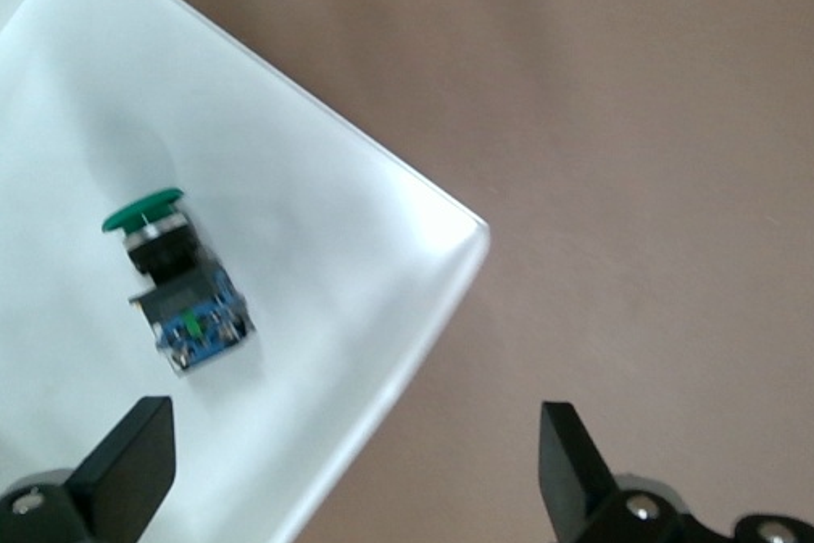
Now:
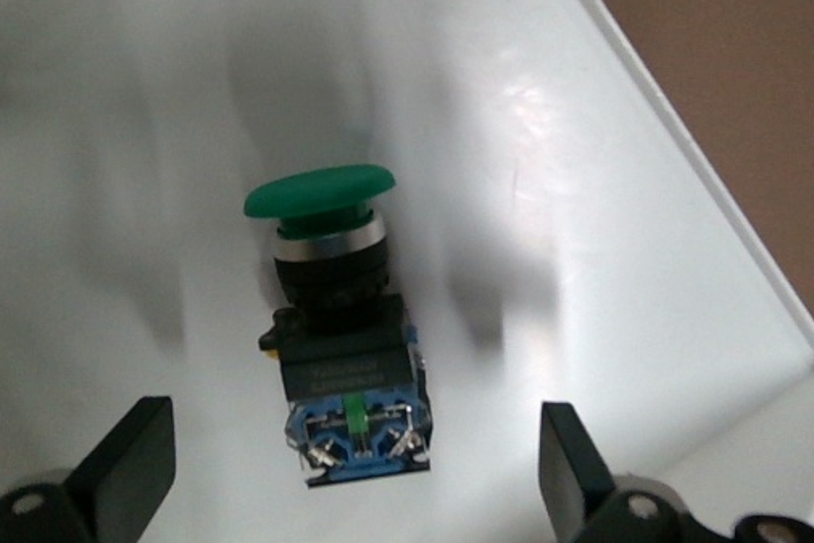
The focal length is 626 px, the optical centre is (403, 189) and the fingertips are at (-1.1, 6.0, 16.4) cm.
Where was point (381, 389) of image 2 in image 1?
[199, 304]
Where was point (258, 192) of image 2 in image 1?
[110, 220]
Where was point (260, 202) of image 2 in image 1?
[110, 223]
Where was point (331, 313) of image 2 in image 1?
[160, 270]
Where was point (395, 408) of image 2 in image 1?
[212, 314]
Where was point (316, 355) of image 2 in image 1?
[158, 295]
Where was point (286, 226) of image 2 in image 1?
[126, 231]
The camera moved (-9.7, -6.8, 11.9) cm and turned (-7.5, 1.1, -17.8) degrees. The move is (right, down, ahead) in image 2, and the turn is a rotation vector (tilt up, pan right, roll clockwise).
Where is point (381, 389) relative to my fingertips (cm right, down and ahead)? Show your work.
In image 1: (199, 304)
Lens distortion: small
Corrected for the turn = (199, 304) rotated by (7.5, -1.1, 17.8) degrees = (175, 153)
Shift in y = 153 - 389 = -236 px
Pixels from centre = 153 - 189 = -36 px
Depth = (focal length × move down - pixels from centre × move ahead) / shift = (626 × (-6.8) - (-36) × 11.9) / (-236) = (-4256.8 - (-428.4)) / (-236) = -3828.4 / (-236) = 16.2 cm
Right of the camera = (x - centre x) × depth / focal length = (381 - 403) × 16.2 / 626 = -0.6 cm
Down from the camera = (y - centre y) × depth / focal length = (389 - 189) × 16.2 / 626 = 5.2 cm
Offset = (right, down, depth) - fingertips = (-0.6, 5.2, 16.2) - (-1.1, 6.0, 16.4) = (0.5, -0.8, -0.2) cm
Between the fingers? yes
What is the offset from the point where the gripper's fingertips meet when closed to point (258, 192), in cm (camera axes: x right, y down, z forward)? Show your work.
In image 1: (110, 220)
Lens distortion: small
Corrected for the turn = (110, 220) rotated by (7.5, -1.1, 17.8) degrees = (109, 44)
Shift in x = 109 - 258 = -149 px
Pixels from centre = 109 - 403 = -294 px
Depth = (focal length × move right - pixels from centre × move ahead) / shift = (626 × (-9.7) - (-294) × 11.9) / (-149) = (-6072.2 - (-3498.6)) / (-149) = -2573.6 / (-149) = 17.3 cm
Right of the camera = (x - centre x) × depth / focal length = (258 - 403) × 17.3 / 626 = -4.0 cm
Down from the camera = (y - centre y) × depth / focal length = (192 - 189) × 17.3 / 626 = 0.1 cm
Offset = (right, down, depth) - fingertips = (-4.0, 0.1, 17.3) - (-1.1, 6.0, 16.4) = (-2.9, -5.9, 0.9) cm
Between the fingers? no
